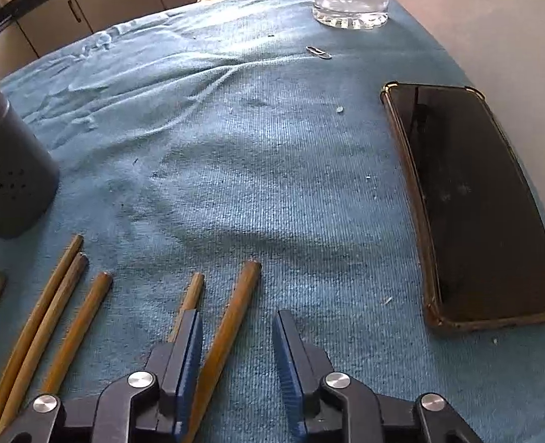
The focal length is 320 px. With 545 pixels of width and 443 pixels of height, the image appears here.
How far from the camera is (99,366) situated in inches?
4.79

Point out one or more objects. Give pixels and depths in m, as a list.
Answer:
- small clip [319, 52]: 0.237 m

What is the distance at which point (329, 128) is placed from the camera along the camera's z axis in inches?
7.28

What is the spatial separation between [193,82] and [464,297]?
0.231m

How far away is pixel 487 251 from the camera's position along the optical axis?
12.4 centimetres

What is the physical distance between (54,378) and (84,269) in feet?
0.206

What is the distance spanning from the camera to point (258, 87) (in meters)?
0.216

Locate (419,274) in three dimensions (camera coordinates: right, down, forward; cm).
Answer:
(6.6, 2.3, 13.1)

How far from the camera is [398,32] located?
0.829 feet

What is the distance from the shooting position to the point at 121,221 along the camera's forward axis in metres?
0.165

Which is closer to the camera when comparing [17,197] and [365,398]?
[365,398]

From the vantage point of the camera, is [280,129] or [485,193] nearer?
[485,193]

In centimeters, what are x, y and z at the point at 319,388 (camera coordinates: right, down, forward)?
(1.3, 4.3, 7.6)

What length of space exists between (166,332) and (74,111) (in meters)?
0.234

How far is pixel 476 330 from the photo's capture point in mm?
113

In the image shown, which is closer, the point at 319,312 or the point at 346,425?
the point at 346,425

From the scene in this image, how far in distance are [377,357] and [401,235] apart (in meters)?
0.058

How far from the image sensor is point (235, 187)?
170 millimetres
